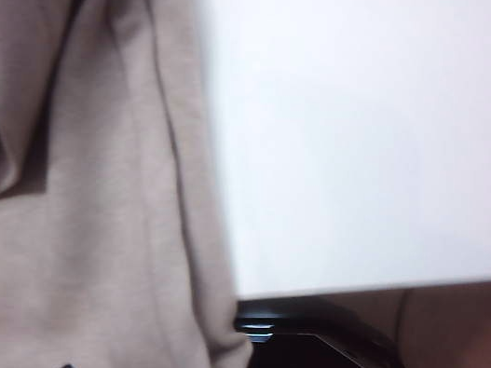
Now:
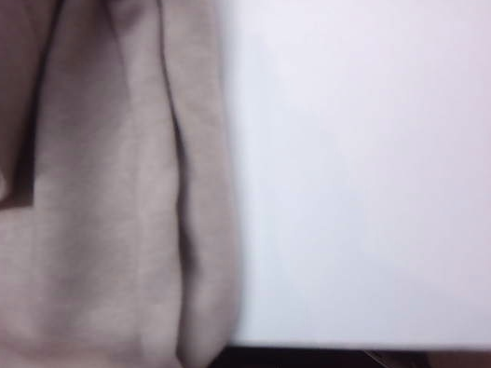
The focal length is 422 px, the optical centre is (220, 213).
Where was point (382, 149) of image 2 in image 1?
[334, 133]
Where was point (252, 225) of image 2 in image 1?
[229, 202]
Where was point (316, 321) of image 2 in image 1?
[285, 280]
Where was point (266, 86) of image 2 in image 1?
[239, 83]
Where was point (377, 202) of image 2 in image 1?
[332, 176]
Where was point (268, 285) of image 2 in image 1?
[245, 252]
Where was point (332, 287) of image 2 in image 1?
[297, 249]
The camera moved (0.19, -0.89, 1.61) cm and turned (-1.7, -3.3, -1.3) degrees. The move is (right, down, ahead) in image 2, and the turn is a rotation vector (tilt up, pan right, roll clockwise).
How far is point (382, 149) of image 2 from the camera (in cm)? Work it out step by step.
In image 1: (334, 133)
Lens distortion: small
Without the rotation = (334, 133) rotated by (1.7, 3.3, 1.3) degrees = (363, 121)
Parallax in y = 121 - 149 = -28 px
Pixels from centre = 121 - 213 = -92 px
Depth = (focal length · move down - pixels from centre · move ahead) / parallax = (422 · (-0.89) - (-92) · 1.61) / (-28) = (-375.58 - (-148.12)) / (-28) = -227.46 / (-28) = 8.1 cm
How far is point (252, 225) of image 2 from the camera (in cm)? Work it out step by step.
In image 1: (229, 202)
Lens distortion: small
Without the rotation = (229, 202) rotated by (1.7, 3.3, 1.3) degrees = (254, 190)
Parallax in y = 190 - 225 = -35 px
Pixels from centre = 190 - 213 = -23 px
Depth = (focal length · move down - pixels from centre · move ahead) / parallax = (422 · (-0.89) - (-23) · 1.61) / (-35) = (-375.58 - (-37.03)) / (-35) = -338.55 / (-35) = 9.7 cm
